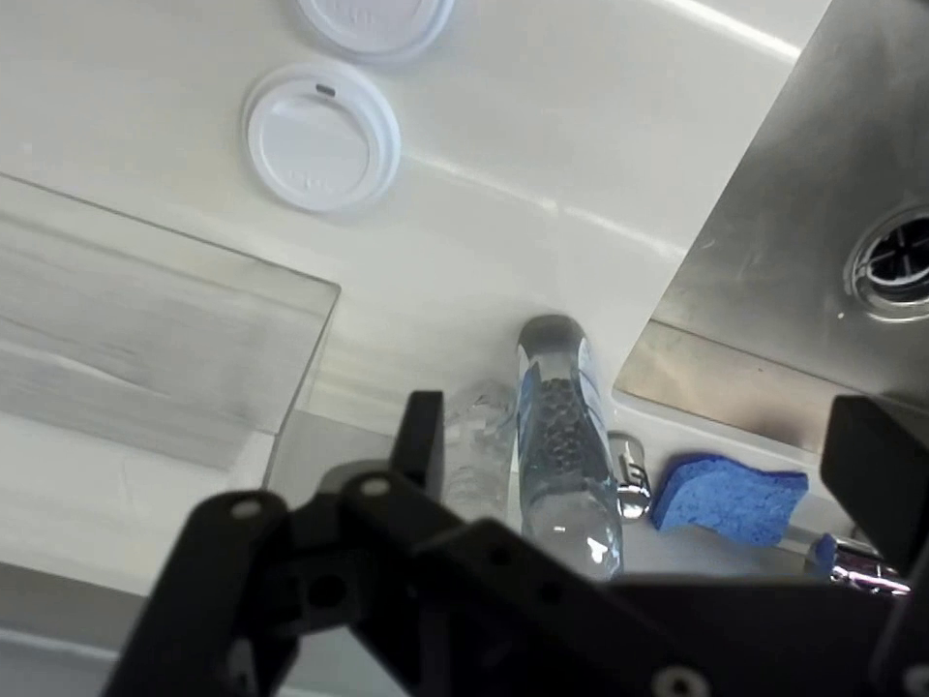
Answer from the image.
1. In image pixel coordinates, with x growing rightward, does the blue sponge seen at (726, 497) have a smaller x value than the bottle seen at (567, 482)?
no
2. If a sheet slid horizontally across the camera's lens and covered the bottle seen at (567, 482) before the blue sponge, which side did it come in from, right or left?
left
